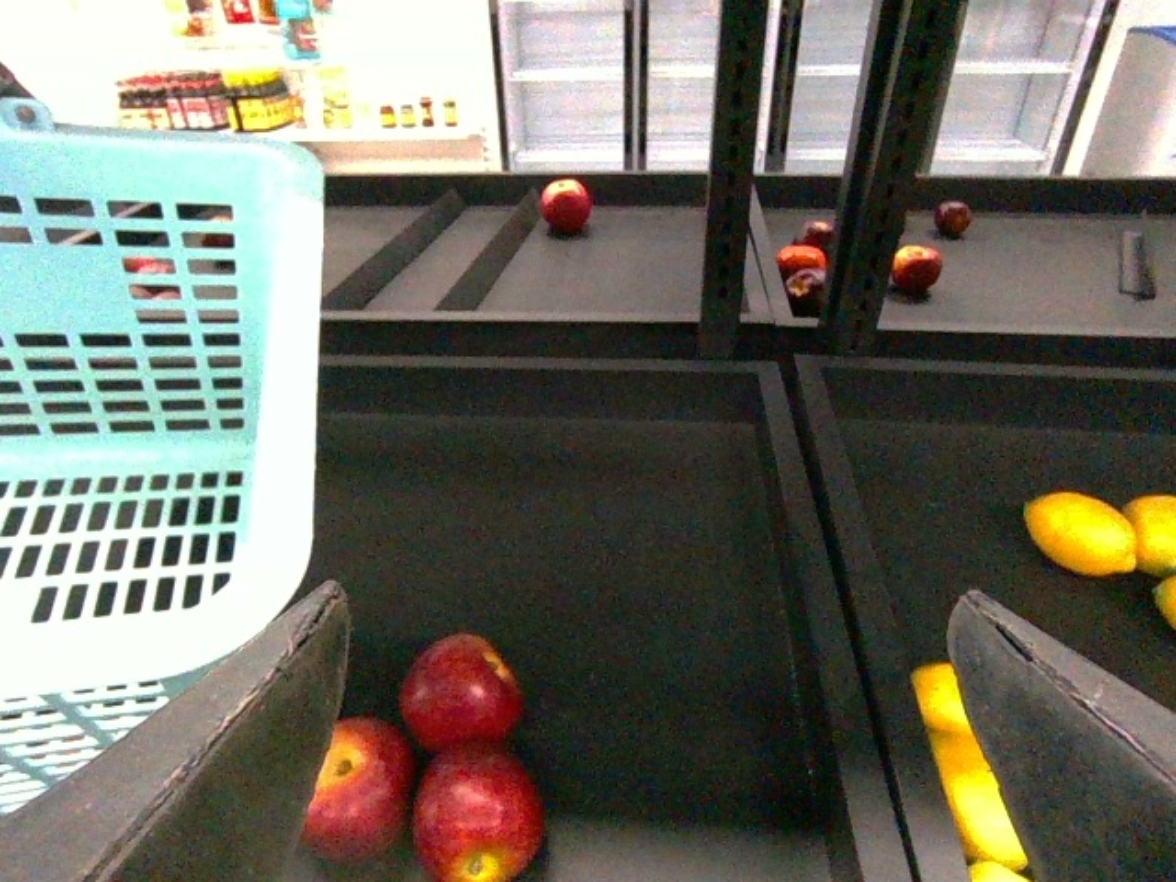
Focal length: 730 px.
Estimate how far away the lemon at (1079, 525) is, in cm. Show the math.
True size ≈ 7.6 cm
Opposite edges: (1079, 493), (1079, 574)
Size in the image = 574 - 493 = 81 px
Depth = focal length * true size / size in the image = 730 * 7.6 / 81 = 68.5 cm
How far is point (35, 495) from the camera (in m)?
0.427
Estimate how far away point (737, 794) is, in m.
0.492
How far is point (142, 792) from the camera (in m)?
0.063
